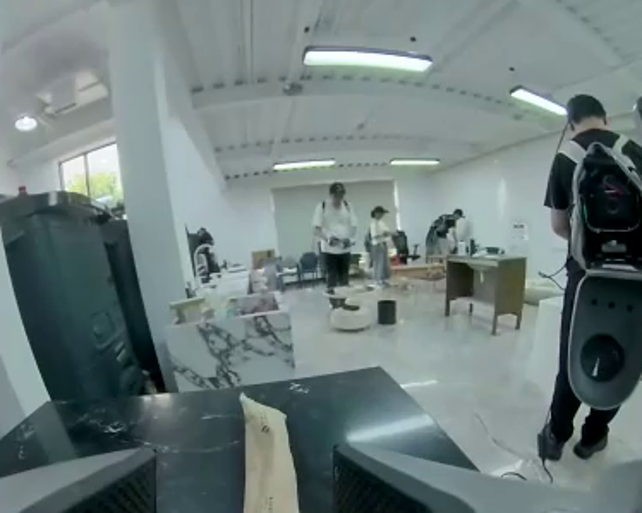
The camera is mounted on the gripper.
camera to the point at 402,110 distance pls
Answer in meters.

Approx. 4.010 m

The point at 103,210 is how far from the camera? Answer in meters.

Approx. 0.868 m

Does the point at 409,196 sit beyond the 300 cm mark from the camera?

Yes

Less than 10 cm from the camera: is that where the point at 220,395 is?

No

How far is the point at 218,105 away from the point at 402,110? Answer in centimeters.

Approx. 273.3 cm

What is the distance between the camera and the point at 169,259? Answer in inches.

Approx. 44.3 in

